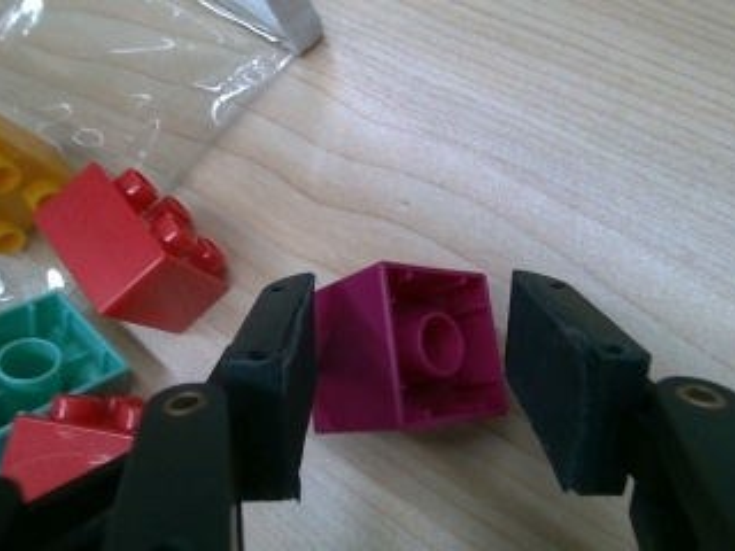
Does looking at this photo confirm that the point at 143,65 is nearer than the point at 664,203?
No

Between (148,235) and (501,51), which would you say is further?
(501,51)

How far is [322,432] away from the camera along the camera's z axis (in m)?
0.116

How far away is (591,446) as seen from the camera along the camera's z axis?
0.072 m

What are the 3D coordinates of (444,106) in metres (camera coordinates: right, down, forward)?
(0.021, -0.045, 0.134)

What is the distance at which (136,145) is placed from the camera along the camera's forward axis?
0.486 feet

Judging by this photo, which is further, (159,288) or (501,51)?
(501,51)

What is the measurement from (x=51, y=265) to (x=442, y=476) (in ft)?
0.401

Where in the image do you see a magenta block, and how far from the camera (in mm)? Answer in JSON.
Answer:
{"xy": [407, 343], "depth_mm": 87}

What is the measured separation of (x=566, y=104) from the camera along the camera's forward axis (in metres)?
0.128

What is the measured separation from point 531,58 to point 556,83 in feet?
0.033

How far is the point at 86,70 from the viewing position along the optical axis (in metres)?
0.158

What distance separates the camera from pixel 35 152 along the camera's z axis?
0.434 ft

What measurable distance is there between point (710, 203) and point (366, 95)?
91mm

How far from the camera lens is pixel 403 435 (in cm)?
11.6

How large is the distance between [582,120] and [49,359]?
0.476 feet

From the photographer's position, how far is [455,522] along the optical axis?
11.0 cm

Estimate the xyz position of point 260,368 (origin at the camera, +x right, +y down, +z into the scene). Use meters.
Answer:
(-0.015, 0.013, 0.070)
